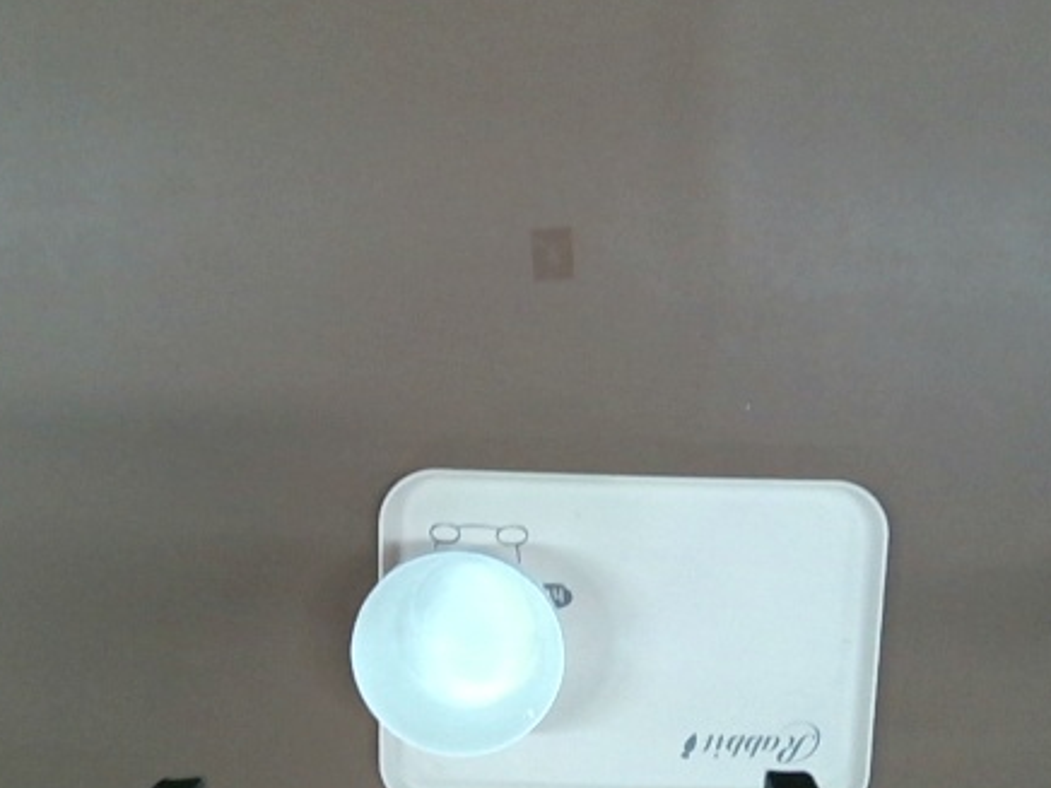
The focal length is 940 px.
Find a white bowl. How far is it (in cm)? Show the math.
Position in the image: (459, 639)
Opposite edges: (353, 654), (562, 654)
Apparent size = 562 - 353 = 209 px
Physical size ~ 11.8 cm
Depth = focal length * physical size / apparent size = 940 * 11.8 / 209 = 53.1 cm
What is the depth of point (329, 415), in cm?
56.3
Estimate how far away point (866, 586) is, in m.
0.571
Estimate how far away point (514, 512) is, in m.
0.569
